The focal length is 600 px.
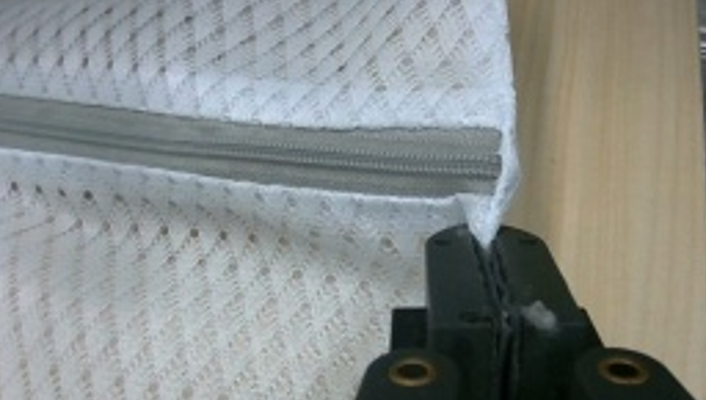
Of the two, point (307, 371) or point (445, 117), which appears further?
point (445, 117)

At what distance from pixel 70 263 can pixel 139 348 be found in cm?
3.0

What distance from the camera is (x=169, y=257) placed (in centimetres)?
12.9

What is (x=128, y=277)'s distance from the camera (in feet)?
0.42

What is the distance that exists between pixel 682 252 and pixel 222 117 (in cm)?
11.5

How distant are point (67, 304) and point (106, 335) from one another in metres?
0.01

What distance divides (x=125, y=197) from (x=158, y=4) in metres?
0.07

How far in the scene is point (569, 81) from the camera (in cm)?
16.1

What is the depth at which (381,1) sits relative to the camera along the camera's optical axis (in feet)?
0.54

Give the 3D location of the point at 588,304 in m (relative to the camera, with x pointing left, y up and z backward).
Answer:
(-0.052, -0.023, -0.125)

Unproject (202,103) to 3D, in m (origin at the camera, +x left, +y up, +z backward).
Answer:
(0.037, 0.024, -0.157)

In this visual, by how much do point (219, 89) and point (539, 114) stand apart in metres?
0.08

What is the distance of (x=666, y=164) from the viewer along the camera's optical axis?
0.14 metres

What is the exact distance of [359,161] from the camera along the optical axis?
13.6 cm

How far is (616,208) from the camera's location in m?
0.14

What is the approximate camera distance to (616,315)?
12.3cm

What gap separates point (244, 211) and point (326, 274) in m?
0.03

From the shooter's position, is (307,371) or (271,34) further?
(271,34)

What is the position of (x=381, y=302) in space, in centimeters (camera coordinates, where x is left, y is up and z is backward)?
(-0.6, -2.0, -11.4)

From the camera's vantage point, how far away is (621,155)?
0.15m
